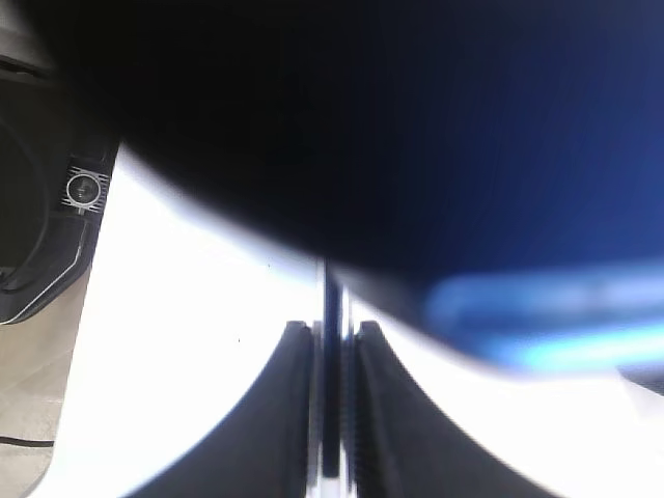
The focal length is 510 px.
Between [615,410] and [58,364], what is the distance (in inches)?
38.15

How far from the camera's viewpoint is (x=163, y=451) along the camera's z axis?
1.165 ft

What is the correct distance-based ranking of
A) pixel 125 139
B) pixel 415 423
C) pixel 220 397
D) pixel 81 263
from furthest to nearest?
pixel 81 263
pixel 220 397
pixel 125 139
pixel 415 423

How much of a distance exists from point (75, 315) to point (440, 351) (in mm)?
846

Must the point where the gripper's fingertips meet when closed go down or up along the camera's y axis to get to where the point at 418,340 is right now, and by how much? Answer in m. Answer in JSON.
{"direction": "down", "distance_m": 0.064}

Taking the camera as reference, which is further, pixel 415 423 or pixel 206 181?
pixel 206 181

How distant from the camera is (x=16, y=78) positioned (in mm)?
773

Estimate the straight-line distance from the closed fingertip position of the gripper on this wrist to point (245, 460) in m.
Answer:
0.055

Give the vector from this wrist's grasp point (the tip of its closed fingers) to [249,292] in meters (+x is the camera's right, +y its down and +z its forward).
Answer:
(-0.059, 0.020, 0.241)

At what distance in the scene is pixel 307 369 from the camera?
3.74 inches

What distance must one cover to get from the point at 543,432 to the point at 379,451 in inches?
17.46

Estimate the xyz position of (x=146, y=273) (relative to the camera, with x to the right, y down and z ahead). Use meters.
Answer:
(-0.125, 0.030, 0.342)

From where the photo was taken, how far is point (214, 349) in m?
0.359

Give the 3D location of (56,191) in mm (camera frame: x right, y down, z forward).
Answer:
(-439, -59, 811)

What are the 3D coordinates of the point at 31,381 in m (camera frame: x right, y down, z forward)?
(-0.589, 0.297, 0.998)

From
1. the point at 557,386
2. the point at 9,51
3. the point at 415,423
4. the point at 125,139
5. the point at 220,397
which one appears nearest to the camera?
the point at 415,423

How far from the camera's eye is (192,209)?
1.136 ft

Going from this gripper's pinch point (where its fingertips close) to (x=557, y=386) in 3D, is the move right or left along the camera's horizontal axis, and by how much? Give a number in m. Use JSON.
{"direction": "right", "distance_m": 0.197}

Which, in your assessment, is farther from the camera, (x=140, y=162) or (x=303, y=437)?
(x=140, y=162)

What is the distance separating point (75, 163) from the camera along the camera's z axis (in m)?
0.823

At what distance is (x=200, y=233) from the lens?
0.349 m

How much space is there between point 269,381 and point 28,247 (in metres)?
0.857

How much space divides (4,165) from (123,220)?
56.8 cm

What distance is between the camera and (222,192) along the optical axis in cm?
35.0

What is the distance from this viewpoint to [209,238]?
351mm

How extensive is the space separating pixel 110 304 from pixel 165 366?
0.185ft
